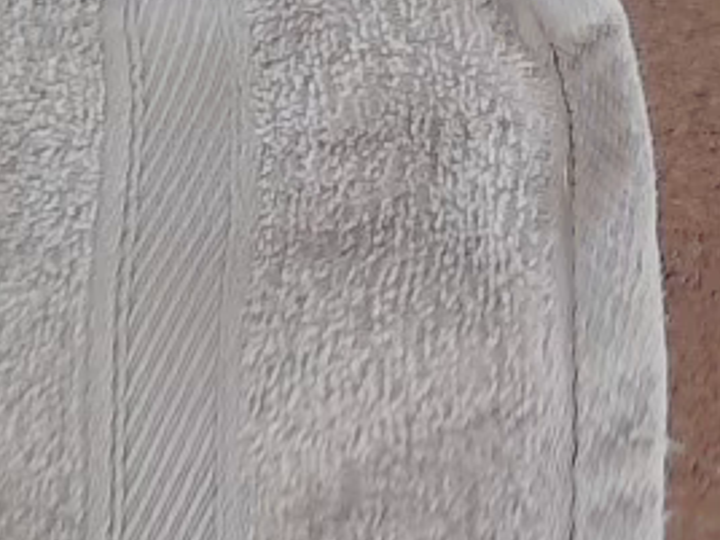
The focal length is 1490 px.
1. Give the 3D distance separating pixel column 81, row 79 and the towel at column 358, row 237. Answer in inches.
2.2in
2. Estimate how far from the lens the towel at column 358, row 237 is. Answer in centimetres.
22.9cm
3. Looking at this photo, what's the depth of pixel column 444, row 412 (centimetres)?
22.2cm
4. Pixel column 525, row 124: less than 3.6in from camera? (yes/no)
no
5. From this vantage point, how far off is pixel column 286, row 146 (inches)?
9.2in
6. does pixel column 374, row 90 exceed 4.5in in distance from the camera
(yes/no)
yes
